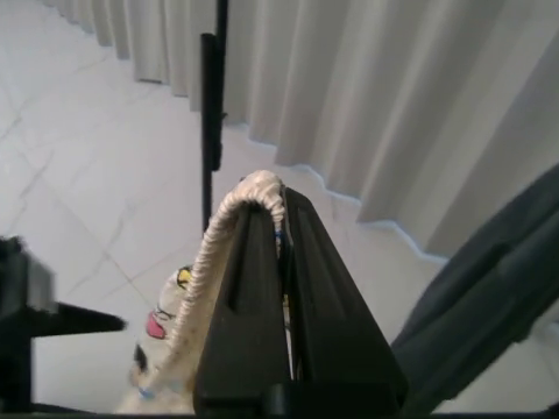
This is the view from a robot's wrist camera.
(1) 1ft — is the point at (x=454, y=93) closer than that to the camera? Return a boolean.
Solution: false
(2) In terms of distance from the camera, by what margin does the point at (x=156, y=87) exceed the point at (x=417, y=193)? A rough figure will do.
Solution: approximately 2ft
(3) I'm checking: the point at (x=287, y=71) further than 3ft from the camera? Return a boolean.
Solution: true
(4) Measure how far the point at (x=156, y=87) and the point at (x=454, y=93) are from each other. A rough figure will do.
Solution: approximately 4ft
(5) What's nearer the camera in this picture, the point at (x=62, y=172) or the point at (x=516, y=369)?
Solution: the point at (x=516, y=369)
